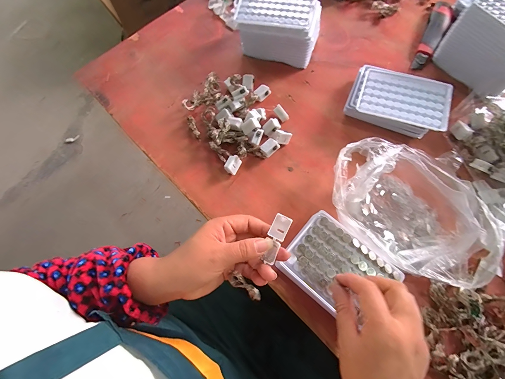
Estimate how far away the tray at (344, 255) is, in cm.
31.8
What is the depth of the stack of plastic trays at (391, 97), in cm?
41.0
